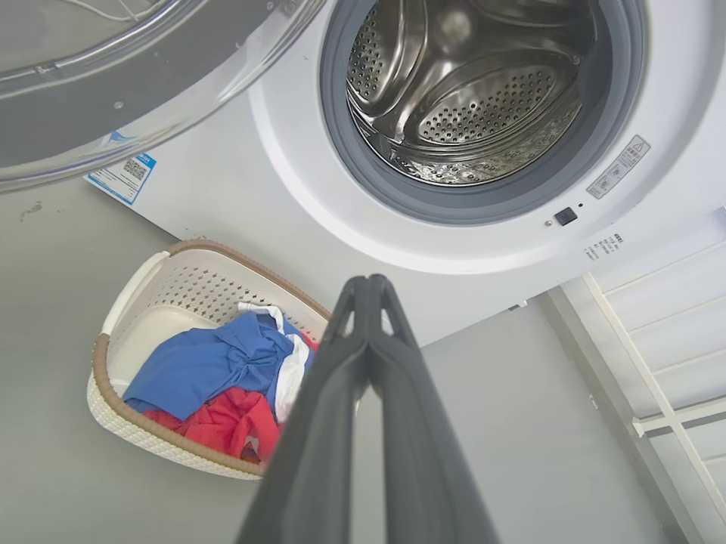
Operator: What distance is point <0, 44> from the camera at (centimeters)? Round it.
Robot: 20
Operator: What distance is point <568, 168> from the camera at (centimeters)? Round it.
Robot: 44
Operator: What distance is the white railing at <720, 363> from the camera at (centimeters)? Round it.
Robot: 147
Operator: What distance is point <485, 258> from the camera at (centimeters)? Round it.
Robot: 55
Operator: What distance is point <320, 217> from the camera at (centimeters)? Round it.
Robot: 53
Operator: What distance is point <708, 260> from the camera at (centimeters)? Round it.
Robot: 148
